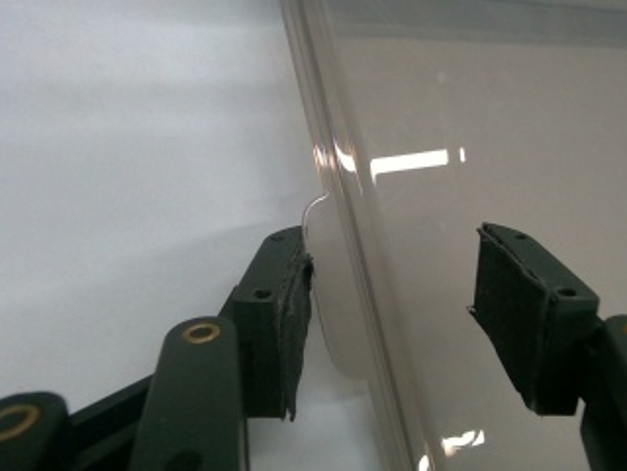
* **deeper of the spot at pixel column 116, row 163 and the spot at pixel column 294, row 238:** spot at pixel column 116, row 163
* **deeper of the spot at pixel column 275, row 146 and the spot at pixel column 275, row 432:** spot at pixel column 275, row 146
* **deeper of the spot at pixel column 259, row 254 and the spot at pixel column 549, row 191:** spot at pixel column 549, row 191
